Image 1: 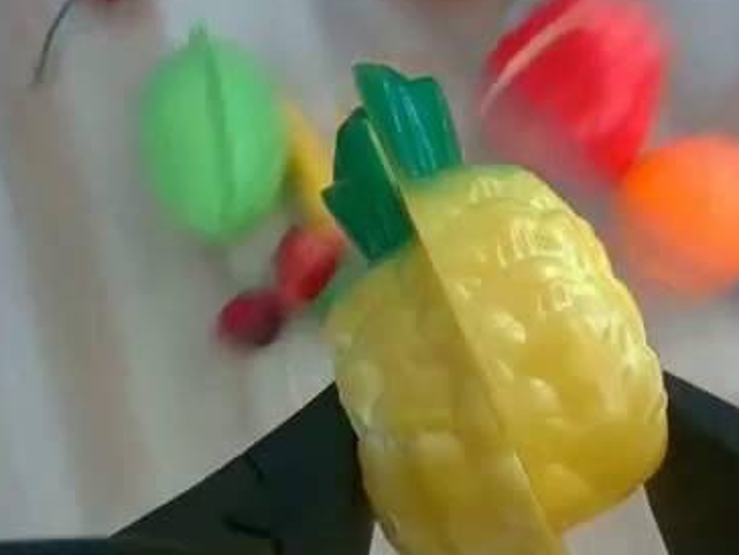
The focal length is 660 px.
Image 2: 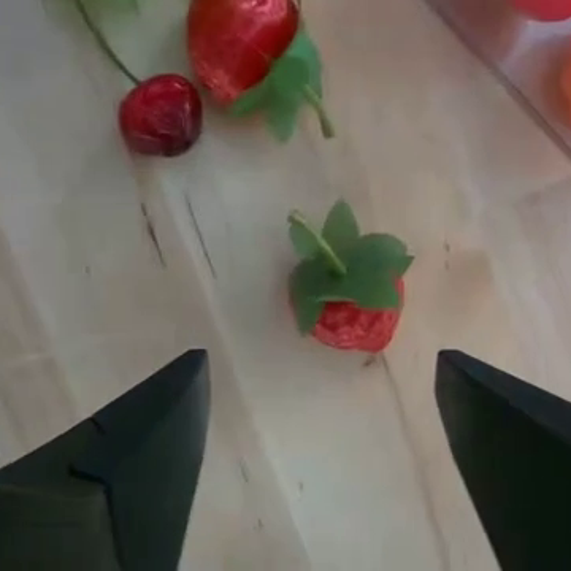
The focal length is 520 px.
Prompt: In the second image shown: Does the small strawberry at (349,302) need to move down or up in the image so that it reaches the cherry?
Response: up

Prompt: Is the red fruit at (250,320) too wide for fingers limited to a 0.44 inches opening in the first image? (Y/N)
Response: Y

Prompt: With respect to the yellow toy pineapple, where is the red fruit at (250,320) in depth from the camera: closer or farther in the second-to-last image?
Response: farther

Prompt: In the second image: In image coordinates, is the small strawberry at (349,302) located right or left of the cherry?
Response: right

